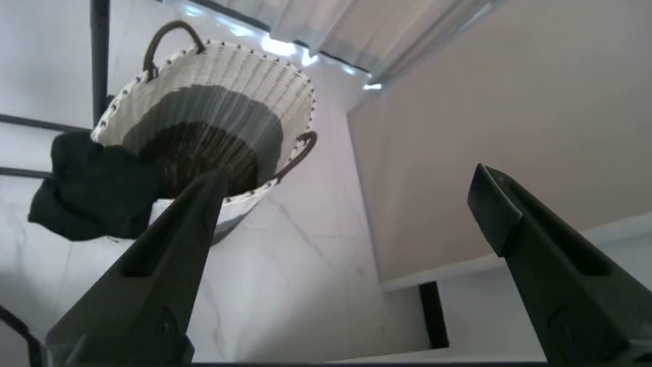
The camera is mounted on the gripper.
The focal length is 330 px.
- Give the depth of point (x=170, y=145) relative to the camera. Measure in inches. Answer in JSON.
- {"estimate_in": 36.8}
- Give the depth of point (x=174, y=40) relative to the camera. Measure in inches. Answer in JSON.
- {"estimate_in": 46.9}
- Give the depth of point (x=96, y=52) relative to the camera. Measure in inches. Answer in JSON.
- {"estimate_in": 22.3}
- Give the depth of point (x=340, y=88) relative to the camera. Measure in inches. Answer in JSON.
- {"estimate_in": 61.3}
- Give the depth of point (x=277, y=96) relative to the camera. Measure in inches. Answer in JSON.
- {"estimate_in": 34.6}
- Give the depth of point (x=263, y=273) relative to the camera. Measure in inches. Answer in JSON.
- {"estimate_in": 40.3}
